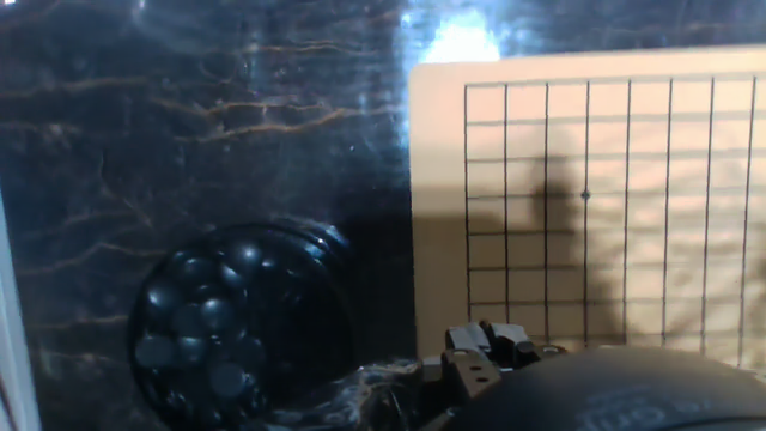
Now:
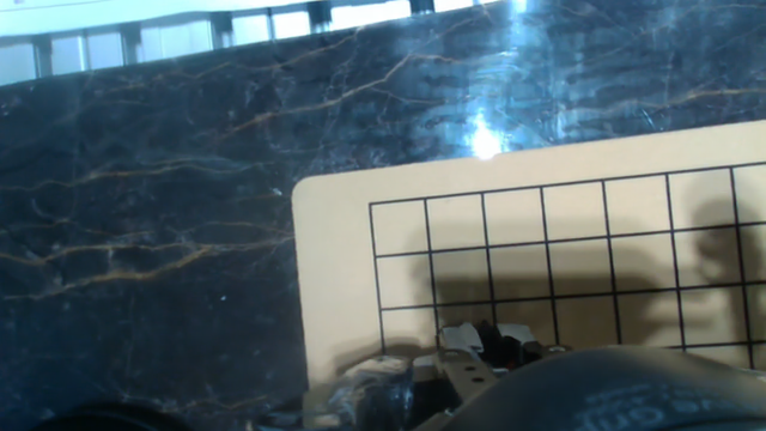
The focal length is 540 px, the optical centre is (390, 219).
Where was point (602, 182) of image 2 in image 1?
[629, 83]
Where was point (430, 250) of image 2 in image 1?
[506, 122]
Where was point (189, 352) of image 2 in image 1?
[324, 186]
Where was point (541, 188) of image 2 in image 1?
[588, 82]
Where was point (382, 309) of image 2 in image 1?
[468, 162]
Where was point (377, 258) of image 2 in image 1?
[468, 125]
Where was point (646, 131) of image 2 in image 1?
[662, 46]
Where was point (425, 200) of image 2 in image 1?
[506, 86]
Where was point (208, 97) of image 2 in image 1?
out of view
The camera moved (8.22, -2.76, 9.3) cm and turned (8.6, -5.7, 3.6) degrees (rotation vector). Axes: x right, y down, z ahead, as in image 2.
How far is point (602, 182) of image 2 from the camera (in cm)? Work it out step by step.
Same point in image 1: (629, 83)
Lens distortion: small
Corrected for the turn = (629, 83) rotated by (-8.6, 5.7, -3.6) degrees = (681, 146)
Disparity in x = 681 - 602 = 79 px
Pixels from centre = 681 - 390 = 291 px
Depth = (focal length · move right - pixels from centre · move ahead) / disparity = (540 · 8.22 - 291 · 9.3) / 79 = (4438.8 - 2706.3) / 79 = 1732.5 / 79 = 21.9 cm
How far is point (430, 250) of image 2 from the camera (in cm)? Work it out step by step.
Same point in image 1: (506, 122)
Lens distortion: small
Corrected for the turn = (506, 122) rotated by (-8.6, 5.7, -3.6) degrees = (557, 194)
Disparity in x = 557 - 430 = 127 px
Pixels from centre = 557 - 390 = 167 px
Depth = (focal length · move right - pixels from centre · move ahead) / disparity = (540 · 8.22 - 167 · 9.3) / 127 = (4438.8 - 1553.1) / 127 = 2885.7 / 127 = 22.7 cm
